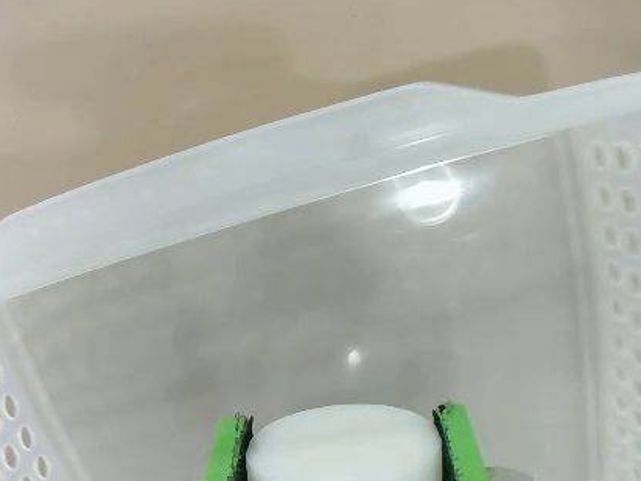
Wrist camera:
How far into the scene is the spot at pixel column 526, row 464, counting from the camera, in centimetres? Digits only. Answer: 18.4
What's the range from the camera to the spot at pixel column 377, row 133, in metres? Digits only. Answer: 0.082
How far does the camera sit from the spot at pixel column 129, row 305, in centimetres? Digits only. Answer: 16.3
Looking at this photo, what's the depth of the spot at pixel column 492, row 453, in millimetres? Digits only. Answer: 182
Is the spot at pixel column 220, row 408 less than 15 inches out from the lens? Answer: yes
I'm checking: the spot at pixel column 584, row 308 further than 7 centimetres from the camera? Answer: yes
